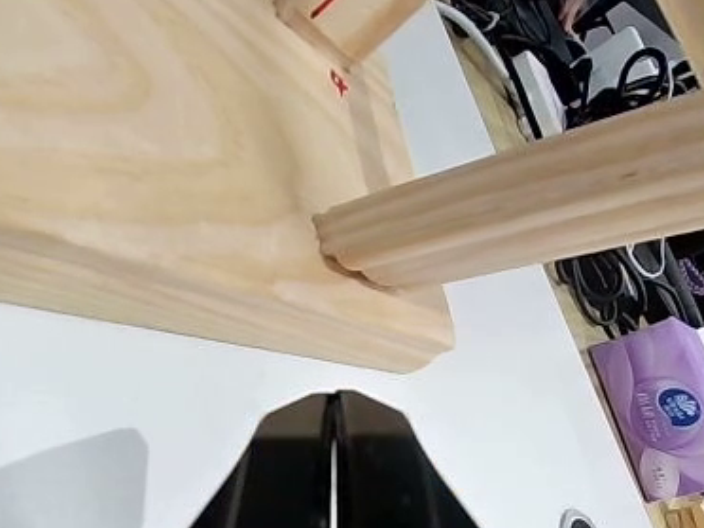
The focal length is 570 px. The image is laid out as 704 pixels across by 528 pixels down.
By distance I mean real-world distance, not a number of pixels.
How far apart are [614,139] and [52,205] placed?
0.383 ft

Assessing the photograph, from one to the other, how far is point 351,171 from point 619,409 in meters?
0.317

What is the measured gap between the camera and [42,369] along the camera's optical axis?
11.6cm

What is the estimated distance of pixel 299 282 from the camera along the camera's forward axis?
15.1cm

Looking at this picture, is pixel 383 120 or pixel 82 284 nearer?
pixel 82 284

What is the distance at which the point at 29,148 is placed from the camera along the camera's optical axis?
109 mm

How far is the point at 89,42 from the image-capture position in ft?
0.440

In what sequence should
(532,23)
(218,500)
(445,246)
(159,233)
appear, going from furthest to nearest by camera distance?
(532,23), (445,246), (159,233), (218,500)

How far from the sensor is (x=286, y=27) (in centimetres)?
21.0

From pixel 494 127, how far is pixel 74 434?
1.435 ft

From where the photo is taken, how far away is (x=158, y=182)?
12.9cm

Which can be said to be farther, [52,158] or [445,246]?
[445,246]

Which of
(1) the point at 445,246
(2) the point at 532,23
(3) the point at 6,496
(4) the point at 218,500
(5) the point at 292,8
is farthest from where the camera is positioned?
(2) the point at 532,23

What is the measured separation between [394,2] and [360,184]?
62 millimetres

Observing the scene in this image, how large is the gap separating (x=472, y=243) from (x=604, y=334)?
386mm

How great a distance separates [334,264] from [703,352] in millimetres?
353

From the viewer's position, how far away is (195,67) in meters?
0.160

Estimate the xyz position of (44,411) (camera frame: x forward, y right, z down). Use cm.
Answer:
(11.2, -6.3, 3.0)

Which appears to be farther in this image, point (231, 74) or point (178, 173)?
point (231, 74)

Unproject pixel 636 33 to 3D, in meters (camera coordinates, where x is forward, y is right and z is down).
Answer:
(0.639, 0.285, -0.225)

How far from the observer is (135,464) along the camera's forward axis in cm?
12.1

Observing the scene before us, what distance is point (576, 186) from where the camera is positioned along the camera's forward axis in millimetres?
139

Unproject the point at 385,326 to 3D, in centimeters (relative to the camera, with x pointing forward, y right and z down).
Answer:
(17.4, 1.0, 1.9)
